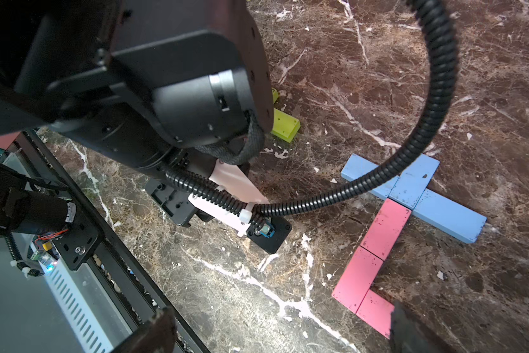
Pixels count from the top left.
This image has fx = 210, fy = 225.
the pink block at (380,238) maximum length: 6 cm
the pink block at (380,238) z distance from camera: 24 cm
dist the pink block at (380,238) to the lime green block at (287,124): 18 cm
